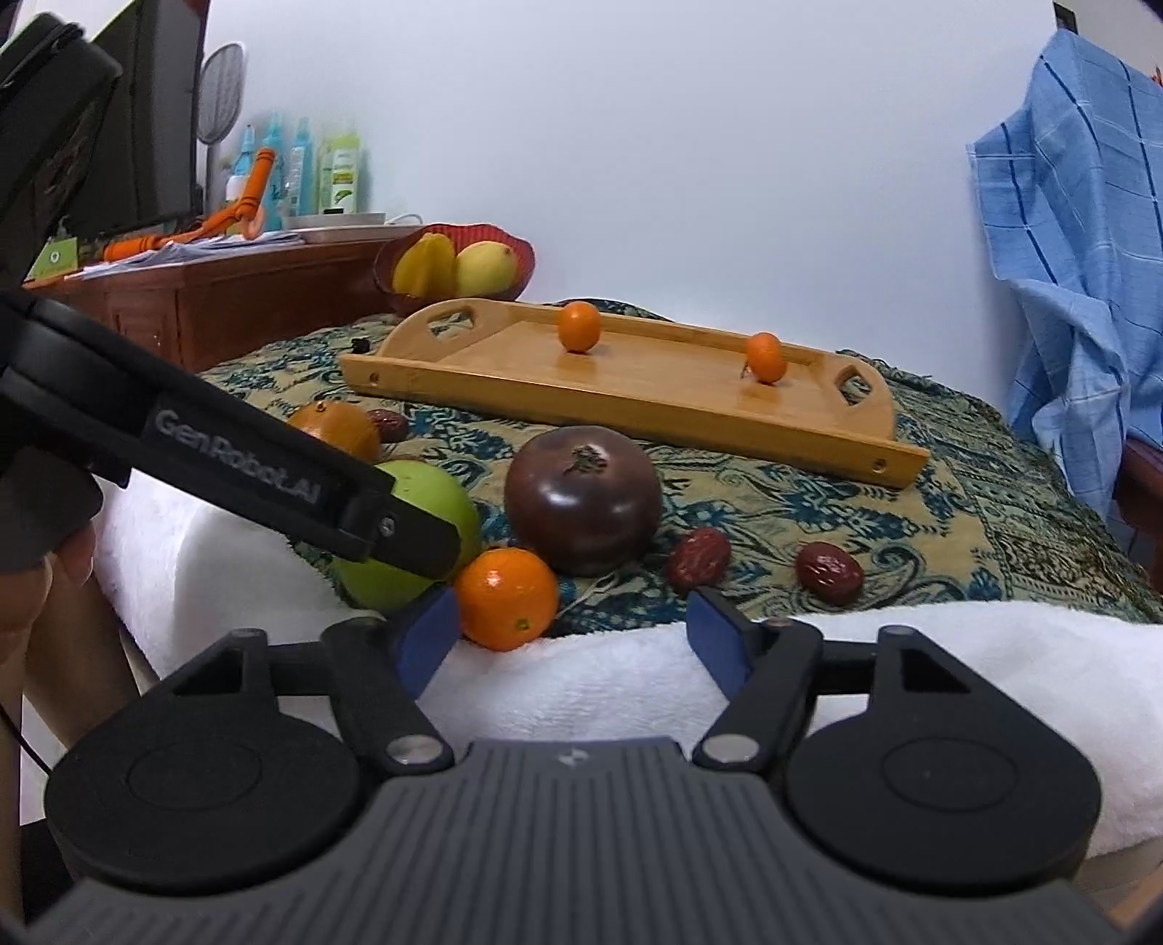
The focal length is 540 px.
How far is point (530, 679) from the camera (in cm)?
15.7
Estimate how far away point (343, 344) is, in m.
0.513
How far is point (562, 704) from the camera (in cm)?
14.8
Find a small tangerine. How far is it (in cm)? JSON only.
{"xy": [507, 598], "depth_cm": 17.1}
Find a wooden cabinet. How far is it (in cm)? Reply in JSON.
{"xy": [219, 306], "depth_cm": 50.5}
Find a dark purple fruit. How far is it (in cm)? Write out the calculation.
Pixel: (582, 502)
Endpoints: (504, 506), (662, 497)
Apparent size = sqrt((662 - 504)^2 + (506 - 497)^2) = 158 px
Actual size ≈ 6.4 cm
Depth = focal length * actual size / apparent size = 540 * 6.4 / 158 = 21.9 cm
